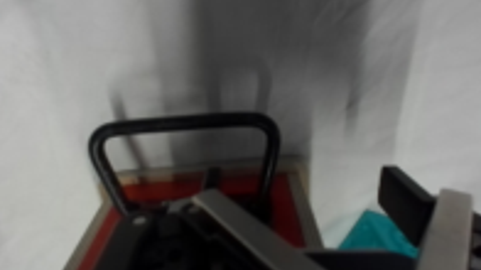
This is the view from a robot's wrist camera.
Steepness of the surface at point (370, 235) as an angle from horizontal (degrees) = 86
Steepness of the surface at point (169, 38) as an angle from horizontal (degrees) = 0
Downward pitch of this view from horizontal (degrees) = 63
